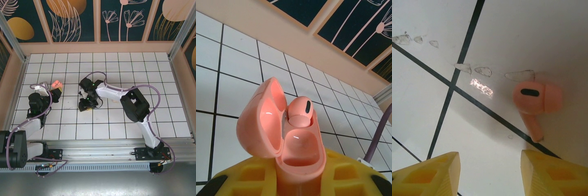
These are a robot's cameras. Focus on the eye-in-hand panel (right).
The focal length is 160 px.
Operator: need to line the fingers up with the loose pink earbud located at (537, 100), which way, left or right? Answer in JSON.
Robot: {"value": "right"}
